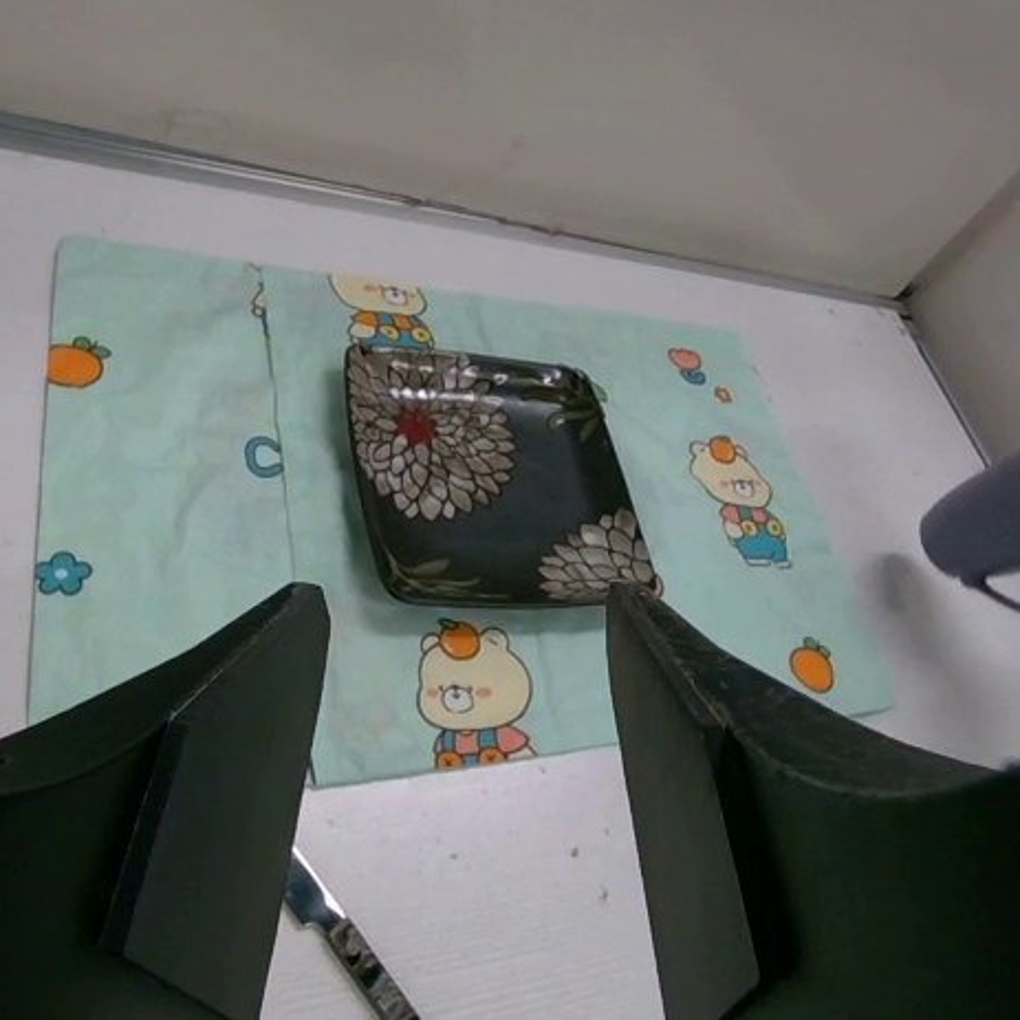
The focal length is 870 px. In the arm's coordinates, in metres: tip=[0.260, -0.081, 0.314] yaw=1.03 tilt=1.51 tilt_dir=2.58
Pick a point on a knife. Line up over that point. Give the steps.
Knife: pixel (309, 899)
Going straight down, the gripper lands at: (215, 911)
Gap right in the image ~ 0.042 m
Gap up in the image ~ 0.009 m
Image right, in the arm's axes = (cos(yaw), sin(yaw)) = (cos(1.03), sin(1.03)) = (0.515, 0.857)
Image up, in the arm's axes = (-sin(yaw), cos(yaw)) = (-0.857, 0.515)
Move = gap right * image right + gap up * image up = 0.042 * (0.515, 0.857) + 0.009 * (-0.857, 0.515) = (0.014, 0.041) m
New position = tip + move = (0.260, -0.081) + (0.014, 0.041) = (0.274, -0.040) m
Length of the move = sqrt(0.014**2 + 0.041**2) = 0.043 m
Lined up already (within 0.02 m)? 0.043 >= 0.02, so no
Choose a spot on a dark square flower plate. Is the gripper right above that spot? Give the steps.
Dark square flower plate: pixel (492, 485)
Going straight down, the gripper lands at: (215, 911)
Gap right in the image ~ 0.130 m
Gap up in the image ~ 0.268 m
Image right, in the arm's axes = (cos(yaw), sin(yaw)) = (cos(1.03), sin(1.03)) = (0.515, 0.857)
Image up, in the arm's axes = (-sin(yaw), cos(yaw)) = (-0.857, 0.515)
Move = gap right * image right + gap up * image up = 0.130 * (0.515, 0.857) + 0.268 * (-0.857, 0.515) = (-0.163, 0.249) m
New position = tip + move = (0.260, -0.081) + (-0.163, 0.249) = (0.097, 0.168) m
Length of the move = sqrt((-0.163)**2 + 0.249**2) = 0.298 m
Lined up (within 0.02 m)? 0.298 >= 0.02, so no
